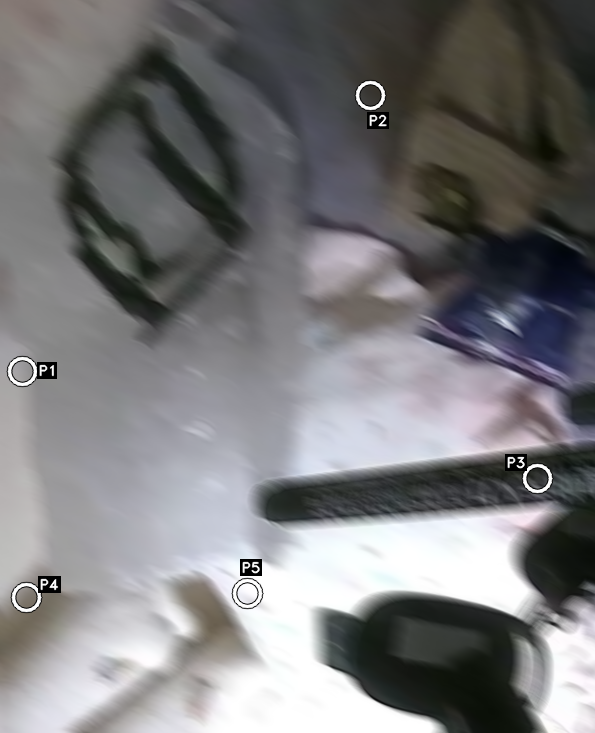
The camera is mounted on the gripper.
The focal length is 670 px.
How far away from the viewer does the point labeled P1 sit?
616 mm
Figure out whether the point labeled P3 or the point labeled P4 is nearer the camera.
the point labeled P3
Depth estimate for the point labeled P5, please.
556 mm
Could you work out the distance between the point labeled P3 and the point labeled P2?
278 mm
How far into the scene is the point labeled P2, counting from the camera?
331 mm
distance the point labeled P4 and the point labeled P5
247 mm
